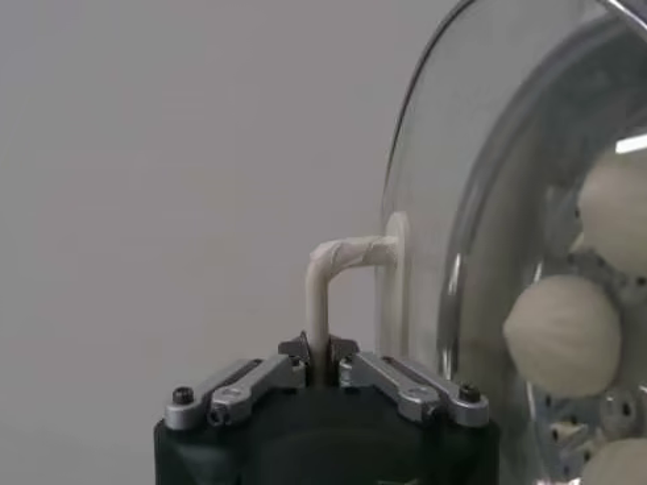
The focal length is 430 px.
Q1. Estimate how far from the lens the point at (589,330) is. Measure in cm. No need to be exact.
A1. About 25 cm from the camera.

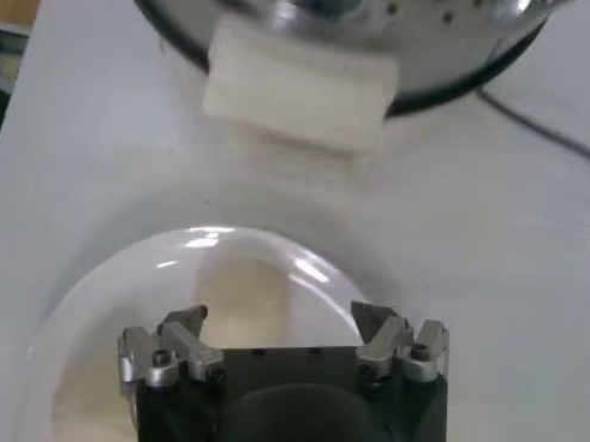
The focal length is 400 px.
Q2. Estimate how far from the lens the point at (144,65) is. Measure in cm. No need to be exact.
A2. About 38 cm from the camera.

